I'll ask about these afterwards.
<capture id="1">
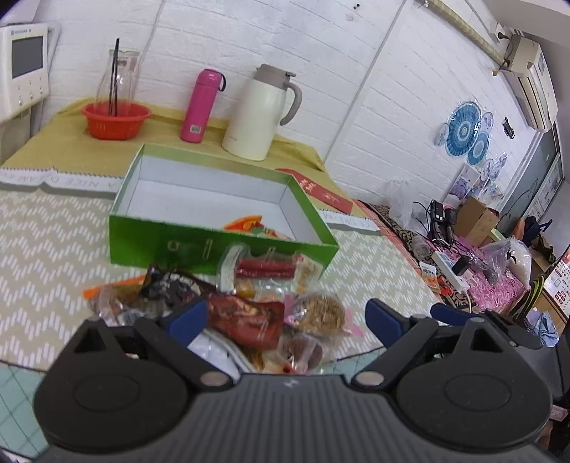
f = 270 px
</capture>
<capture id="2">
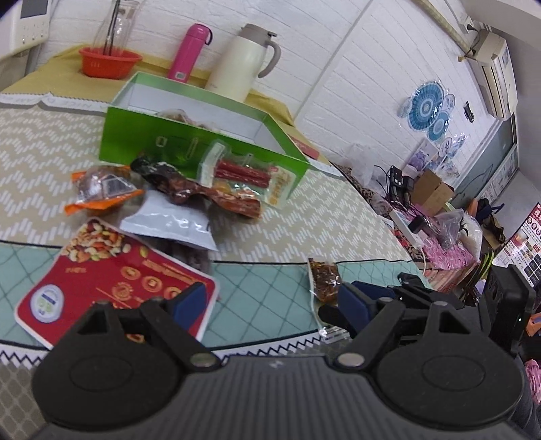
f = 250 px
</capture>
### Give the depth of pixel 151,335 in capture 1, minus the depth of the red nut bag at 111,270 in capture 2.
-7.3cm

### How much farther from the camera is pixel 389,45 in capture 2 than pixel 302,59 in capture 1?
12.0cm

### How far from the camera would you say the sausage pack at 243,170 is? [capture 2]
roughly 31.0cm

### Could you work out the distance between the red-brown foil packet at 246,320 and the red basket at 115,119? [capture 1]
roughly 50.6cm

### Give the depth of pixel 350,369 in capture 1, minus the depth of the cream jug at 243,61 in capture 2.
-31.3cm

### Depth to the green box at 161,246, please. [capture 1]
roughly 25.5cm

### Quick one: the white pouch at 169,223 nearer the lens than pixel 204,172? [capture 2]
yes

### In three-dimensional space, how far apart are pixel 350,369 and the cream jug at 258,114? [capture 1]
roughly 60.3cm

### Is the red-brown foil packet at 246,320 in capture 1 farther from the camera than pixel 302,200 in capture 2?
no

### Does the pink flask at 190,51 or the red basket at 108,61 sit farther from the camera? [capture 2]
the pink flask

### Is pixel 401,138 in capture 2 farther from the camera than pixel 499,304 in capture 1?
yes

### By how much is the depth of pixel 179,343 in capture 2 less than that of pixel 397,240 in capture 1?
78.1cm

